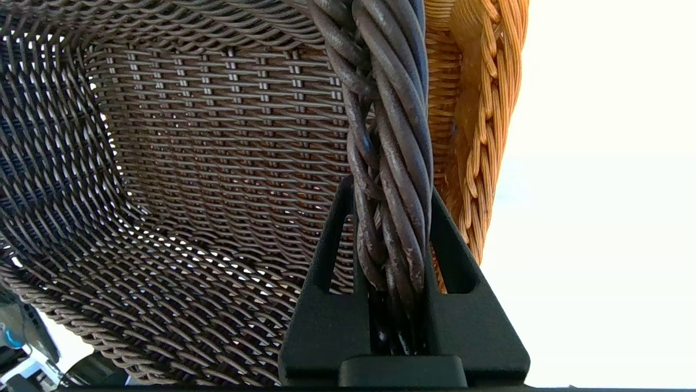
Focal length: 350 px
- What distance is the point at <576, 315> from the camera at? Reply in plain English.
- That's 0.268 metres.
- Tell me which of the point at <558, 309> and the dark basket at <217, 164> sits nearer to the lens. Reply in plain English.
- Pretty sure it's the dark basket at <217, 164>.
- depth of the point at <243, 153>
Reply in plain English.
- Estimated at 0.223 metres.
